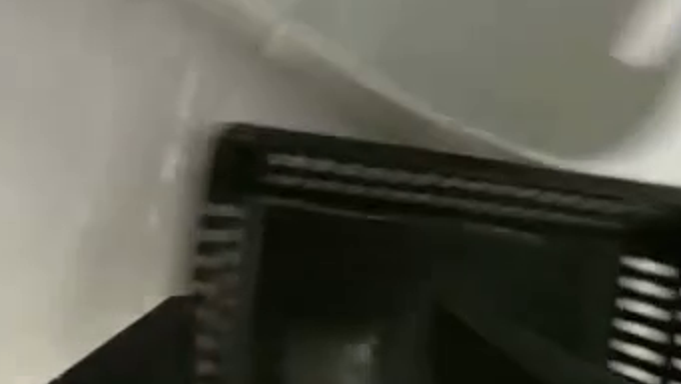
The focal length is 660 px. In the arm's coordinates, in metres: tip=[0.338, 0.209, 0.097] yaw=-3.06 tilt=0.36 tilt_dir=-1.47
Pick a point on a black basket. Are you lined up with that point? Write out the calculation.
Black basket: pixel (354, 227)
Going straight down, the gripper lands at: (306, 286)
Gap right in the picture ≈ 0.016 m
Gap up in the picture ≈ 0.020 m
Picture right, in the arm's axes = (cos(yaw), sin(yaw)) = (cos(-3.06), sin(-3.06)) = (-0.997, -0.082)
Picture up, in the arm's axes = (-sin(yaw), cos(yaw)) = (0.082, -0.997)
Move = gap right × picture right + gap up × picture up = 0.016 × (-0.997, -0.082) + 0.020 × (0.082, -0.997) = (-0.014, -0.021) m
Target = tip + move = (0.338, 0.209) + (-0.014, -0.021) = (0.324, 0.188) m
Length of the move = √((-0.014)² + (-0.021)²) = 0.025 m
Lined up (within 0.02 m)? 0.025 ≥ 0.02, so no
